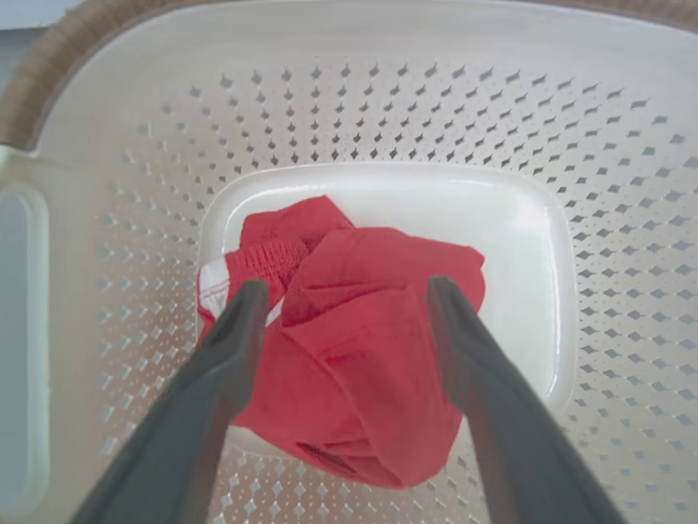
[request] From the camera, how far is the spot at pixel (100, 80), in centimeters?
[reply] roughly 13.9 cm
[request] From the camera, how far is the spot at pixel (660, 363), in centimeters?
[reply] roughly 23.0 cm
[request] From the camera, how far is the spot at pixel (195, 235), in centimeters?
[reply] roughly 23.7 cm
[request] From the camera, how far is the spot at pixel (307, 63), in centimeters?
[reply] roughly 18.3 cm
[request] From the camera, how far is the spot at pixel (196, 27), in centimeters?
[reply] roughly 15.0 cm
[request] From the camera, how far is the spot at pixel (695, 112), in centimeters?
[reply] roughly 18.2 cm
